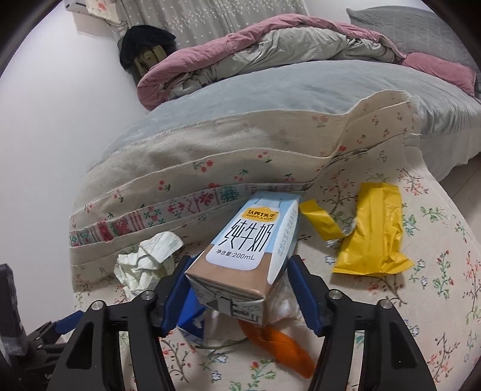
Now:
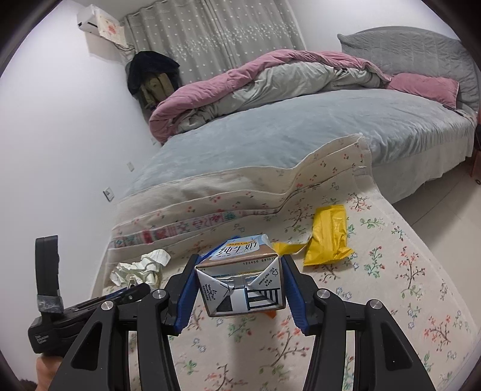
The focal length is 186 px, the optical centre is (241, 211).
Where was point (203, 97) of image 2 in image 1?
[199, 59]
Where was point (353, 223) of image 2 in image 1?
[413, 212]
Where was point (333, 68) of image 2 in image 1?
[345, 37]
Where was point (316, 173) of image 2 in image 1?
[365, 132]
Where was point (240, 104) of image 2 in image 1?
[242, 66]
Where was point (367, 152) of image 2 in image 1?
[417, 117]
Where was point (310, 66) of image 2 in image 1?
[321, 32]
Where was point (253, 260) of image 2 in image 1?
moved
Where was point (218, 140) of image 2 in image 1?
[214, 96]
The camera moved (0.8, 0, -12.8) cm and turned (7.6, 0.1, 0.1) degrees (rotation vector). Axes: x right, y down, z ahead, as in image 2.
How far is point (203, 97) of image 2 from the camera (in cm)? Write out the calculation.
Same point in image 1: (199, 59)
Lens distortion: too large to triangulate
Estimated depth: about 81.5 cm
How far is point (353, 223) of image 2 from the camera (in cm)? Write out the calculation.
Same point in image 1: (413, 212)
Lens distortion: too large to triangulate
Estimated depth: about 27.0 cm
